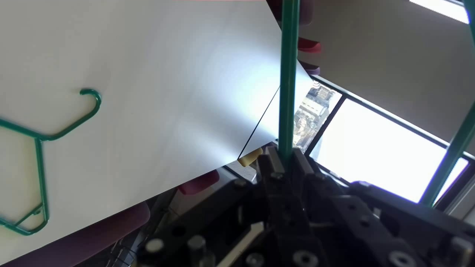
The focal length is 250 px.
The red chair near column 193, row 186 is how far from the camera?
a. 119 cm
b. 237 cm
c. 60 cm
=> a
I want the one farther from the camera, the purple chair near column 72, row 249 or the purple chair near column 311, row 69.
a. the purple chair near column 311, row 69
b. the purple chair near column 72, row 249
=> a
